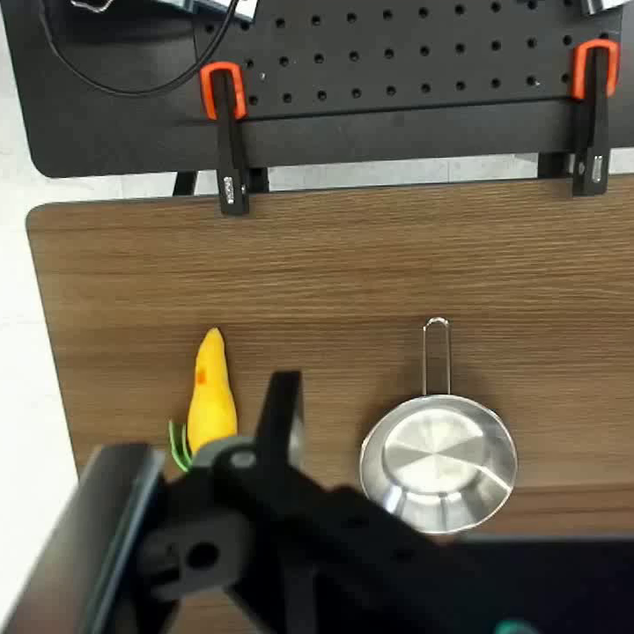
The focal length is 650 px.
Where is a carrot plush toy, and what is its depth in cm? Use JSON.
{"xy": [212, 391], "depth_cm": 52.9}
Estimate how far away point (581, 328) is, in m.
0.548
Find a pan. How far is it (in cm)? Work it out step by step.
Pixel: (438, 463)
Edges: (396, 406), (517, 468)
Size in the image = sqrt((517 - 396)^2 + (468 - 406)^2) = 136 px
Real size ≈ 12.0 cm
Depth = focal length * real size / size in the image = 650 * 12.0 / 136 = 57.4 cm
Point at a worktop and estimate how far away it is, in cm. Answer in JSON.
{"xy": [423, 247], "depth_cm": 52.2}
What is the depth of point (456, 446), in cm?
57.1
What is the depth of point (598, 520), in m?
0.612
